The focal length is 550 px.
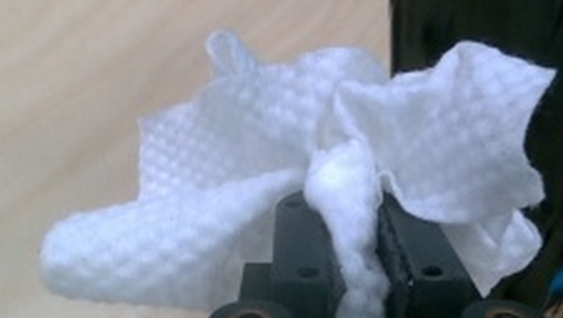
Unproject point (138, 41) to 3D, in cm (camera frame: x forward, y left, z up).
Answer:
(29.1, 7.4, 6.1)

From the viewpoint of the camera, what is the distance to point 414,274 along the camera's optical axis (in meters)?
0.07

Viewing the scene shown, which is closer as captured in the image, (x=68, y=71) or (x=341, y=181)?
(x=341, y=181)

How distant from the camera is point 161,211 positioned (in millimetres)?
102

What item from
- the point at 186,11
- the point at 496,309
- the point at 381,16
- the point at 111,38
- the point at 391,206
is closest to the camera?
the point at 496,309

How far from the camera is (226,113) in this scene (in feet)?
0.39

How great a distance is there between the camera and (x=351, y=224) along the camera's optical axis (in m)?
0.09

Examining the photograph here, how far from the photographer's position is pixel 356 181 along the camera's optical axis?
0.10 meters

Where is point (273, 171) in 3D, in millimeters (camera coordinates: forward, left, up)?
(113, 1, -3)

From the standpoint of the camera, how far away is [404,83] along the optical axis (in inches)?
3.95

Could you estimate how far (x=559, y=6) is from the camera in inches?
3.73

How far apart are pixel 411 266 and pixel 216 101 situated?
5.9 cm

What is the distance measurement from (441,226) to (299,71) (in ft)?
0.14

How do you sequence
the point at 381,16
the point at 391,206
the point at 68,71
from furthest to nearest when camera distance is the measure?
1. the point at 381,16
2. the point at 68,71
3. the point at 391,206

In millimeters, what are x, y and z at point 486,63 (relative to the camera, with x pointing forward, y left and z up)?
(93, -35, 16)

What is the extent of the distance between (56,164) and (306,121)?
147 millimetres

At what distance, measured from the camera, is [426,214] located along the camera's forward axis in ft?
0.30

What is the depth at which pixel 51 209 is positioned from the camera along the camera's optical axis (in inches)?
8.03

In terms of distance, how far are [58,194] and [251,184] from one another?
0.426 feet

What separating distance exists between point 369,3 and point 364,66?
32.7 centimetres

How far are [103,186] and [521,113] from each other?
0.17 meters

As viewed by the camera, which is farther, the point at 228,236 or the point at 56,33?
the point at 56,33

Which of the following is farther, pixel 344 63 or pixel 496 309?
pixel 344 63
